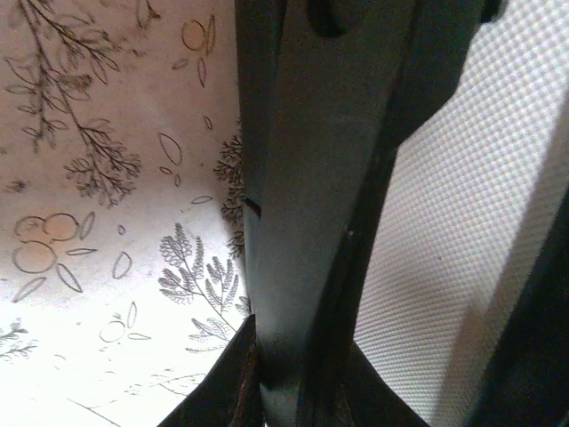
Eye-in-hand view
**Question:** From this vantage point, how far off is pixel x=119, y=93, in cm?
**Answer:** I'd say 8.8 cm.

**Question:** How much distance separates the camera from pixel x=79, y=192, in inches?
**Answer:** About 3.5 in from the camera.

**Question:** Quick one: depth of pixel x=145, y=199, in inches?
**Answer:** It's roughly 4.0 in from the lens.

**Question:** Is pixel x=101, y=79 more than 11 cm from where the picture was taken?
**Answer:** no

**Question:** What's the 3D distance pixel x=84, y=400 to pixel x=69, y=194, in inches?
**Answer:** About 2.9 in, straight-line.

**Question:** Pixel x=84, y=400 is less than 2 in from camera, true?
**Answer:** no

